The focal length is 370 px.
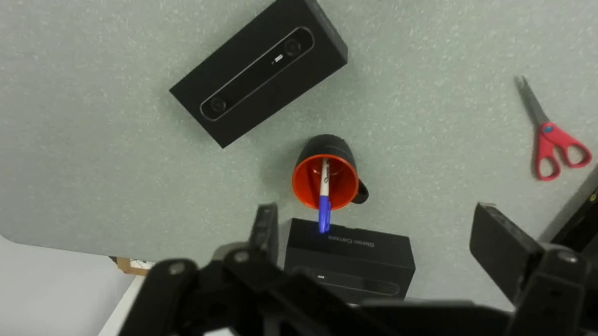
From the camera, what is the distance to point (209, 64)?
442 mm

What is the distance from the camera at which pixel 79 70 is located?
0.547m

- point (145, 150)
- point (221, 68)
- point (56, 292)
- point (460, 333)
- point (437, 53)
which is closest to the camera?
point (460, 333)

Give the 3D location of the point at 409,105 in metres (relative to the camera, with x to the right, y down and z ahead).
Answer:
(0.155, -0.087, 0.515)

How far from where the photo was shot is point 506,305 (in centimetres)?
68.4

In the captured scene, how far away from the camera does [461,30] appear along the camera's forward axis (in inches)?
18.08

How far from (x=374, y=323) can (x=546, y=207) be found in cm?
61.5

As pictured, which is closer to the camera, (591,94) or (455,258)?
(591,94)

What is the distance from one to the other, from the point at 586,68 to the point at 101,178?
74.1cm

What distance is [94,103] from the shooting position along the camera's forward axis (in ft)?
1.881

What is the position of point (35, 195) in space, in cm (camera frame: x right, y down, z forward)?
(-48.3, 5.1, 68.3)

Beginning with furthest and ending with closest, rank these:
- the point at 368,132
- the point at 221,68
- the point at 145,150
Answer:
1. the point at 145,150
2. the point at 368,132
3. the point at 221,68

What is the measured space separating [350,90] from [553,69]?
258mm

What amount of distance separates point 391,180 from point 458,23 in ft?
0.783

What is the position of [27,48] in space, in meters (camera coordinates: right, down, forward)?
(-0.393, -0.173, 0.540)

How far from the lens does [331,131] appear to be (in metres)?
0.548

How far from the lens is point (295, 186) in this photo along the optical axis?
504 millimetres

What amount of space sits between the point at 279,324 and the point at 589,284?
93 millimetres

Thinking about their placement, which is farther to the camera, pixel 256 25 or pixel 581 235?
pixel 581 235

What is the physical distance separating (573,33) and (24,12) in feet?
2.342

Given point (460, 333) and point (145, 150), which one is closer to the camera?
point (460, 333)

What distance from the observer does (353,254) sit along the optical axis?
0.577m

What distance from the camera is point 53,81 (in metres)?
0.562
